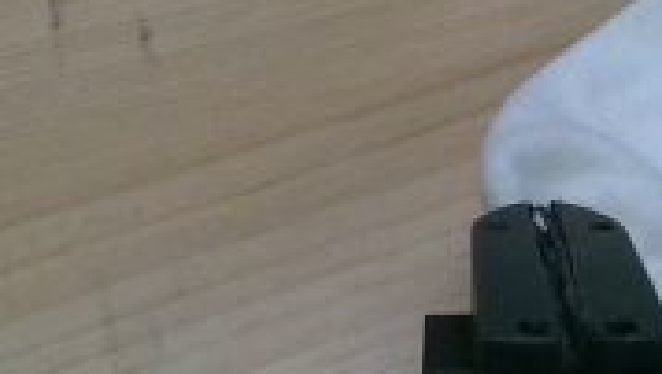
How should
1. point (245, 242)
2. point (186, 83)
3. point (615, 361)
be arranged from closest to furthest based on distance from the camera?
point (615, 361)
point (245, 242)
point (186, 83)

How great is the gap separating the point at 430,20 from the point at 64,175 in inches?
3.86

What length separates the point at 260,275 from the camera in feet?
0.60

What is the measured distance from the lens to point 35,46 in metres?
0.22

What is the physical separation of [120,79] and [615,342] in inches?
6.49

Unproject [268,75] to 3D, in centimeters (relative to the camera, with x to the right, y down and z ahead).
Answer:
(-1.5, -2.8, 20.8)

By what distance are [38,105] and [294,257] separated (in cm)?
7.6

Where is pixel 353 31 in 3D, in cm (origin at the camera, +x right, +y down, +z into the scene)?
(0.7, -4.0, 21.3)

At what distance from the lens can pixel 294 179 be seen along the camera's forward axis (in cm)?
19.4

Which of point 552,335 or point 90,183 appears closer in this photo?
point 552,335

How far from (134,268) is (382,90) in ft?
0.24

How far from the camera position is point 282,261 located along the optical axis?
0.605ft

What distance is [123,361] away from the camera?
0.581 ft

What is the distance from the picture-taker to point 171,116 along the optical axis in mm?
205

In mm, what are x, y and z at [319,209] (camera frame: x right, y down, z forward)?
(-2, 5, 190)

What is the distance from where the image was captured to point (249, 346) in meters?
0.18

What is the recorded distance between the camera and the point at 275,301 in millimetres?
180

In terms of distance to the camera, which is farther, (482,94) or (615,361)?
(482,94)

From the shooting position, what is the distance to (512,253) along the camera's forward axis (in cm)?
9.0

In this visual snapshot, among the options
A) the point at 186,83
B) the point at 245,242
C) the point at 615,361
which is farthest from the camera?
the point at 186,83

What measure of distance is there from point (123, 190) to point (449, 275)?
3.08 inches
